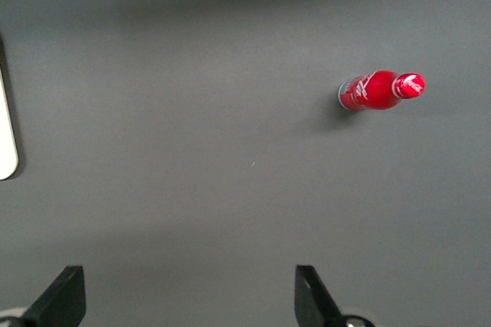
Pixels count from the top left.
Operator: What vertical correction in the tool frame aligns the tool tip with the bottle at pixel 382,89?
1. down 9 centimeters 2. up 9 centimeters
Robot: 2
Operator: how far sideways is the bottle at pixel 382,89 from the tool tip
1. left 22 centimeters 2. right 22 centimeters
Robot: 2
